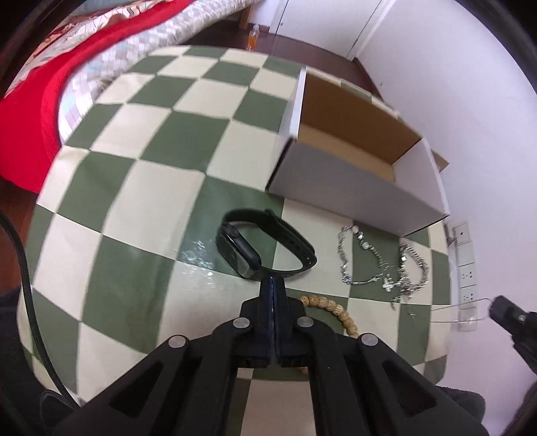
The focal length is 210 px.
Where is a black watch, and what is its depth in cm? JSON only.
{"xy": [232, 244], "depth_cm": 13.7}
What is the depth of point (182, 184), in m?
0.170
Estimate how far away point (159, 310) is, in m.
0.132
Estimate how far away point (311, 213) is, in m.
0.193
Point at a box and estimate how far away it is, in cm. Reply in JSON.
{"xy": [331, 168], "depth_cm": 14.5}
